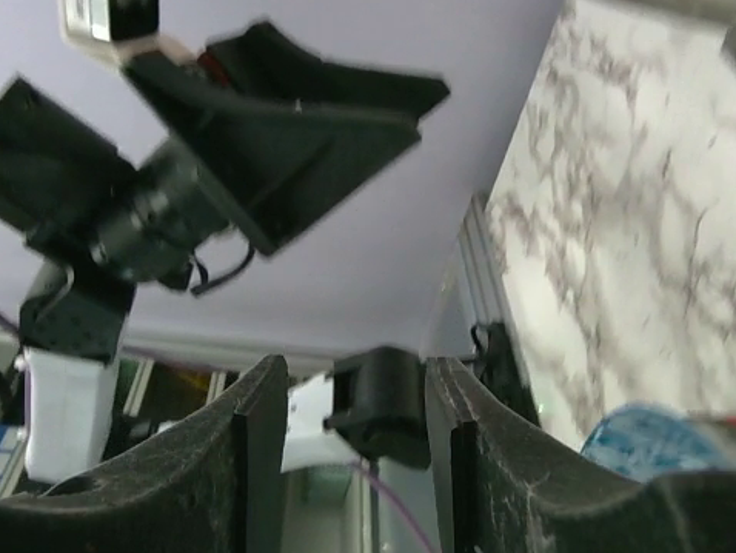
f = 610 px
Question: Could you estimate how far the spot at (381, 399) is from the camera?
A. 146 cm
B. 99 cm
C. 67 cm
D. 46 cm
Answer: D

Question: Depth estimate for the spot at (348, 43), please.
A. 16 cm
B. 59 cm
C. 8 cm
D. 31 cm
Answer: B

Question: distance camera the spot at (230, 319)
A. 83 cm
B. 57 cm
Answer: A

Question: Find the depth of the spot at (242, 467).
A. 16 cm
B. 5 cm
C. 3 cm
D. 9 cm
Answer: D

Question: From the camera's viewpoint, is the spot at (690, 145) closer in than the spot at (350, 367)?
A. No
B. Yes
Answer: B

